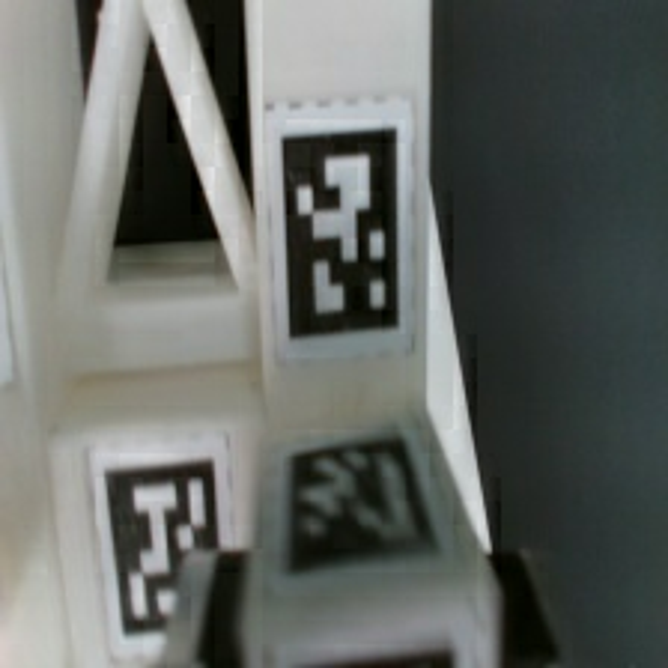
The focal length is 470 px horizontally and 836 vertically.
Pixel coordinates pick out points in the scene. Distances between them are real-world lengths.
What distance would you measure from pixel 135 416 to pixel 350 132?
0.158 feet

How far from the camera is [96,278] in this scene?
0.09m

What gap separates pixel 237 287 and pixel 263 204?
0.01 m

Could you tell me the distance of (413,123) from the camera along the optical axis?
0.08 m

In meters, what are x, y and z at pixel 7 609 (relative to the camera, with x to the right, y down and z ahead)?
(-0.059, 0.028, 0.084)

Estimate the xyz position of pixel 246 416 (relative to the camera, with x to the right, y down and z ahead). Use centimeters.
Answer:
(-1.7, 0.9, 8.5)

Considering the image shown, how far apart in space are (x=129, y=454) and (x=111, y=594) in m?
0.01

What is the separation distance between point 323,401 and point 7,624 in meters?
0.06

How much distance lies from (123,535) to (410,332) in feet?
0.18

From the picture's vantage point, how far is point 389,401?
84mm

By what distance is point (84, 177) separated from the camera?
8.2 centimetres

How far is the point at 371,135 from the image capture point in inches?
3.10

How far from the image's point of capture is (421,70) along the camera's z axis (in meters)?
0.08

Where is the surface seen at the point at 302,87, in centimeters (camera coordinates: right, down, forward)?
(-0.6, -2.2, 7.7)

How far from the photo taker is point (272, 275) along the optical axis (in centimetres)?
8.1

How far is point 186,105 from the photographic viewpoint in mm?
84

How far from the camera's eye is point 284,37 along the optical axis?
0.248ft

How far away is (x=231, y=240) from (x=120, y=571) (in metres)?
0.04
